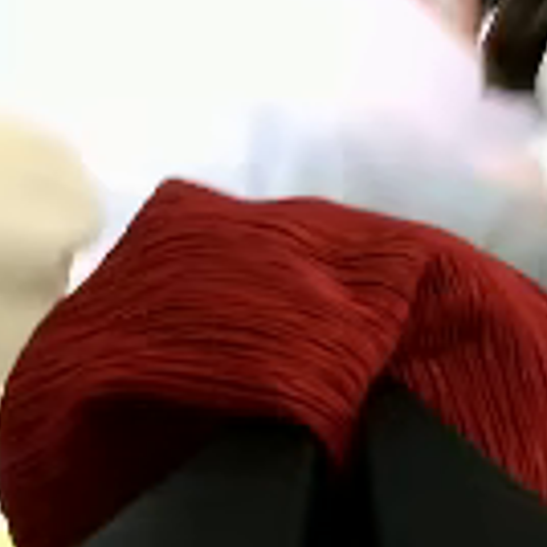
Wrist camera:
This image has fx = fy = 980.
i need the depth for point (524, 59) Approximately 918 millimeters.
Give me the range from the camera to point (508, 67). Approximately 933 millimeters.
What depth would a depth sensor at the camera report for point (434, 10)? Approximately 920 millimeters.
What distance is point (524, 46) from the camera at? Approximately 912 millimeters.
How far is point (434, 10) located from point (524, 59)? Approximately 97 millimeters.
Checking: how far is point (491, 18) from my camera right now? Approximately 911 millimeters.
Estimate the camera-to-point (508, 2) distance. Approximately 897 millimeters.
